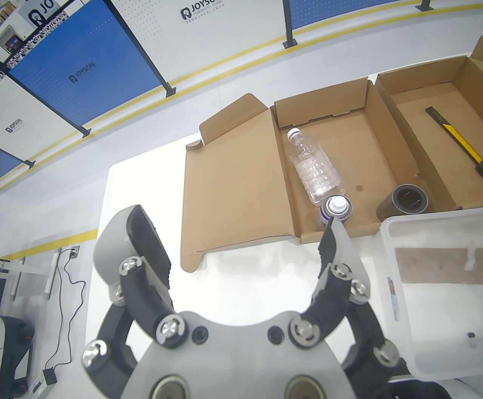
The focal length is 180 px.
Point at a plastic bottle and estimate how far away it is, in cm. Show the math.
Pixel: (319, 176)
Opposite edges: (297, 171), (327, 156)
Span in the image = sqrt((327 - 297)^2 + (171 - 156)^2) = 34 px
Physical span ≈ 6.2 cm
Distance = focal length * physical span / span in the image = 180 * 6.2 / 34 = 32.8 cm
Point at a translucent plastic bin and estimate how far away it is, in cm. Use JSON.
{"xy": [428, 259], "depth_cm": 28.4}
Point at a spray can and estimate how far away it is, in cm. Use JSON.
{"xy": [336, 205], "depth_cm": 26.0}
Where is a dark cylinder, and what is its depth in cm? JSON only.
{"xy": [406, 198], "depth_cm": 27.4}
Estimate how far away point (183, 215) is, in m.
0.46
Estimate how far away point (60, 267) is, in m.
1.59
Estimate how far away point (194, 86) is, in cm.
208.3
